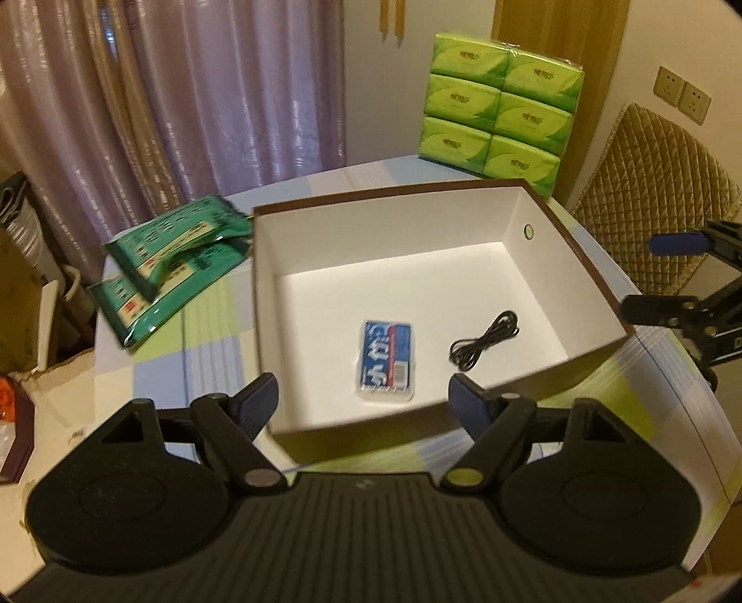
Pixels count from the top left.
For someone facing the lens head-on, which arm, left or right, could reach the quilted cushion at <650, 181> without crossing their body?
A. right
B. left
Answer:
B.
After the wrist spins the camera 180 degrees about its viewing axis, where does the quilted cushion at <650, 181> appear, right or left?
A. left
B. right
Answer:
A.
